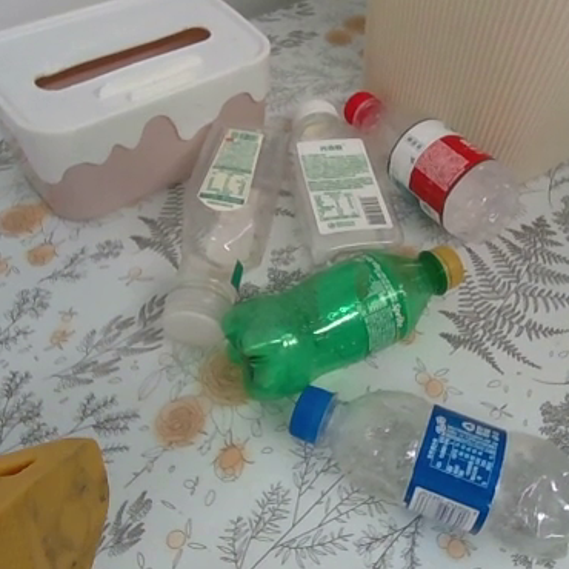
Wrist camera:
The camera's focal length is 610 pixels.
| the red-capped bottle at 443,171 distance from viewpoint | 432mm |
| forward gripper travel left to the tissue box at 122,86 | 341mm |
| tool tip to the glossy green bottle at 337,320 | 257mm |
| sideways and up-down end effector shift to the bin at 535,25 | right 112mm; up 29mm |
| the red-capped bottle at 443,171 offset left or right of the gripper | right 54mm |
| jaw tips to the bin at 535,25 forward along the gripper's pointing direction | 357mm |
| L/R of the tissue box at 122,86 w.r.t. gripper | left |
